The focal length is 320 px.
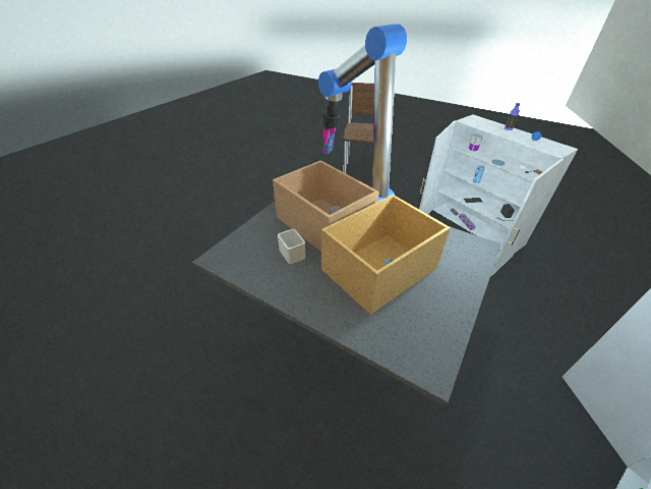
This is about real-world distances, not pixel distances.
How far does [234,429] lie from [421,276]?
3.858 ft

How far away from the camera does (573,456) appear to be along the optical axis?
1506 mm

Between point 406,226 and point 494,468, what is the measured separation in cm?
117.3

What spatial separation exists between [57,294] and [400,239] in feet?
7.674

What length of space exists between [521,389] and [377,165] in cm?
143.3

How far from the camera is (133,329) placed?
6.616ft

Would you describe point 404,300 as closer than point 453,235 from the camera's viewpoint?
Yes

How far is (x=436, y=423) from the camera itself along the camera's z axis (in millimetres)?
1613

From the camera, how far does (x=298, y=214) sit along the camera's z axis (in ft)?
4.848

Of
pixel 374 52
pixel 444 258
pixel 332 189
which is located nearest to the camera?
pixel 374 52

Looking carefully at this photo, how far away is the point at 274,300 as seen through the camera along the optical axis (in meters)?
1.260

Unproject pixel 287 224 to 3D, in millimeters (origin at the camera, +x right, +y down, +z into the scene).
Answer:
(-191, -99, 1612)

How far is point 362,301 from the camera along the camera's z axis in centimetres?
121.5

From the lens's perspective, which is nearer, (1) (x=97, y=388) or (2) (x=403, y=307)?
(2) (x=403, y=307)

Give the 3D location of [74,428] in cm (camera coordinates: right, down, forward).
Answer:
(-123.5, 90.5, 159.0)

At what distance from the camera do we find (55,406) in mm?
1666

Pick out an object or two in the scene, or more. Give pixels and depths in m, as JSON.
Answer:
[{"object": "bin", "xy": [292, 240], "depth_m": 1.488}]

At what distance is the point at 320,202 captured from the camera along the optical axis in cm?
176.7
